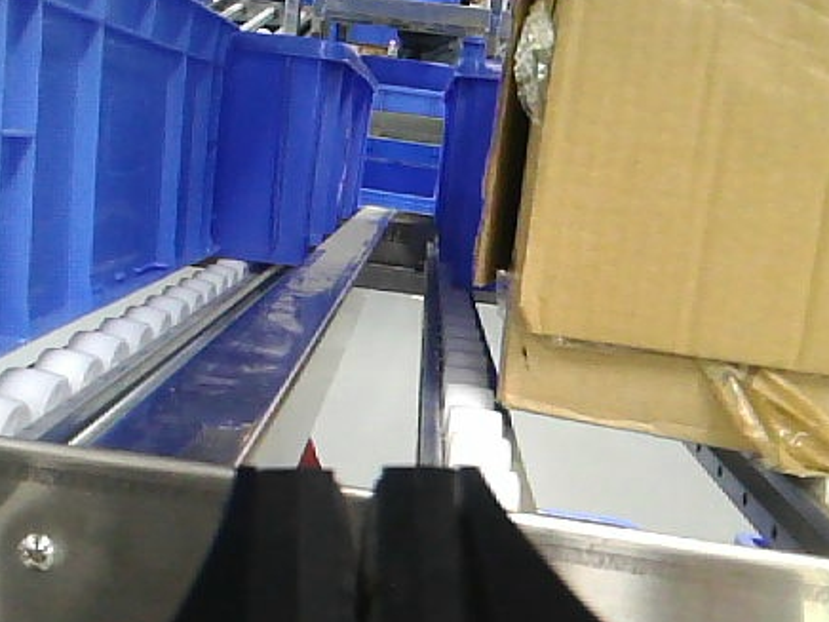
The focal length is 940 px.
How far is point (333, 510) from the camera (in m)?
0.102
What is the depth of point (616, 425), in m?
0.401
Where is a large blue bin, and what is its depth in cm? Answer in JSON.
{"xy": [478, 77], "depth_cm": 70.0}
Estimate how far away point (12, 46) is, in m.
0.347
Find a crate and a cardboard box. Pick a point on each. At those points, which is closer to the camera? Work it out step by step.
Crate: at (291, 139), depth ≈ 71.0 cm
Cardboard box: at (734, 187), depth ≈ 37.6 cm
Compare the depths: 37.6 < 71.0
Closer: cardboard box
